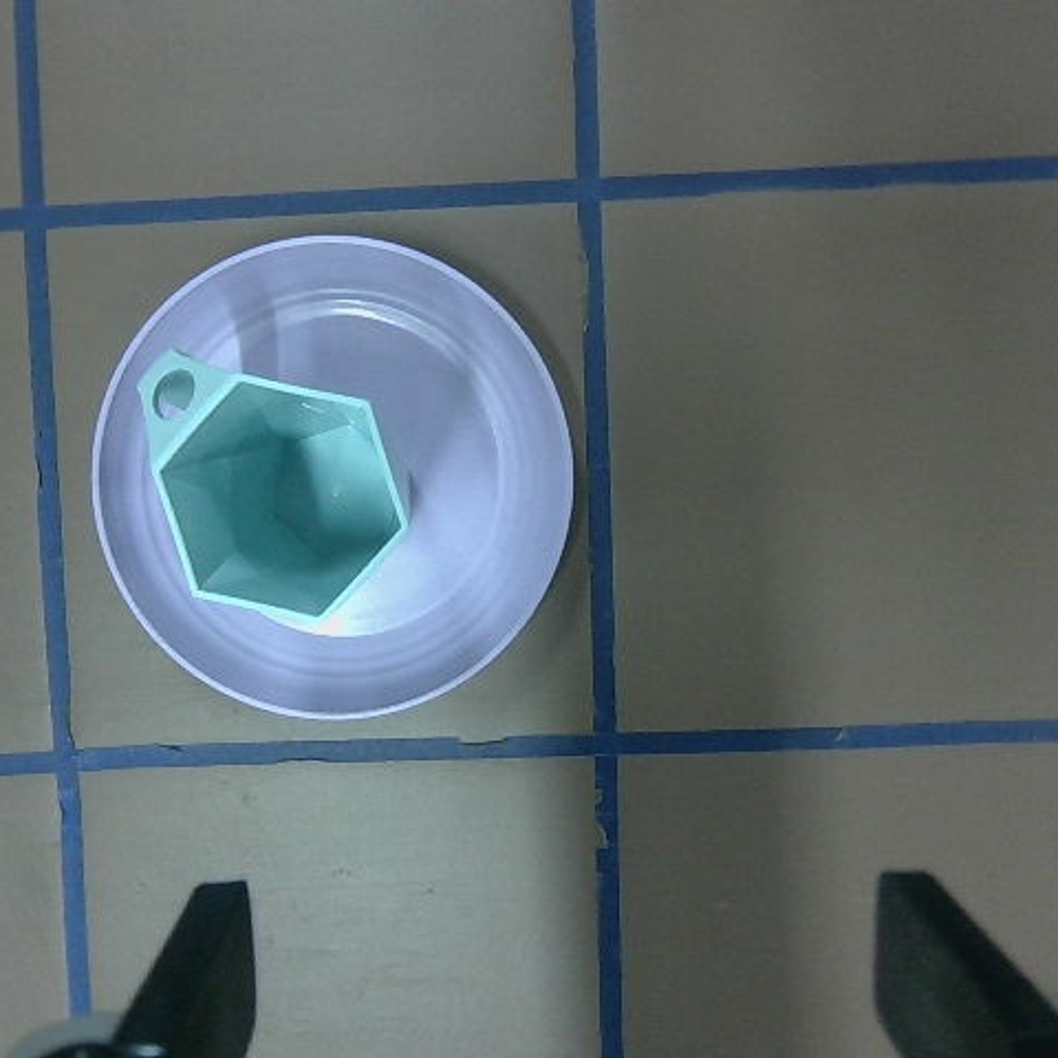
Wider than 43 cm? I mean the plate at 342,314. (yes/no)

no

